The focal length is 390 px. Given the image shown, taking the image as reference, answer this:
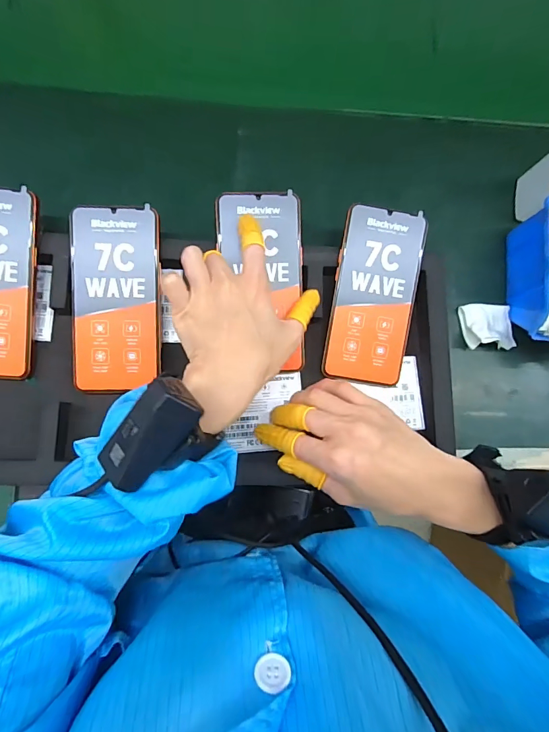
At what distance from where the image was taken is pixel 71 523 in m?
0.249

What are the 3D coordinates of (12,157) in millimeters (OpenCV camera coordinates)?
(-268, -213, 399)

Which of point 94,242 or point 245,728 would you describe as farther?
point 94,242

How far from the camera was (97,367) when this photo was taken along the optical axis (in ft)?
1.138

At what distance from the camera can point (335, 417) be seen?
0.955 ft

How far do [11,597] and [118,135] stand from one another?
0.446 meters

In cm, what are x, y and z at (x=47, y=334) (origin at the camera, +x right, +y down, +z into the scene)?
(-20.9, -2.9, 36.0)

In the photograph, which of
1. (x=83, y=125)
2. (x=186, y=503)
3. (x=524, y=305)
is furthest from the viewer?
(x=83, y=125)

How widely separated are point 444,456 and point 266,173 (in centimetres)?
32.6

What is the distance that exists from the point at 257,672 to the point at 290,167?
426mm

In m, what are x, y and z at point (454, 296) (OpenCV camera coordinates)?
(0.188, -0.073, 0.409)

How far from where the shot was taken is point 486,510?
27.7 cm

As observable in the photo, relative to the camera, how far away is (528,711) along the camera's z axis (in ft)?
0.642

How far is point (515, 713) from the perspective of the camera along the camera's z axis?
0.199 meters

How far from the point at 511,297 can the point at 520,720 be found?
0.346 meters

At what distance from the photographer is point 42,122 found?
426 millimetres

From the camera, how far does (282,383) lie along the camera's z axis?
14.63 inches

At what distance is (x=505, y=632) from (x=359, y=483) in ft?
0.367

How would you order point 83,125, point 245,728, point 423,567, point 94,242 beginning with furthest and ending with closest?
point 83,125 → point 94,242 → point 423,567 → point 245,728

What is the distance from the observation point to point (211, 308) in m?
0.292

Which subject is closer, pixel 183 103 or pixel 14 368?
pixel 14 368

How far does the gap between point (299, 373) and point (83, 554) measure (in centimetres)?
22.3

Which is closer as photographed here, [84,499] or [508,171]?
[84,499]
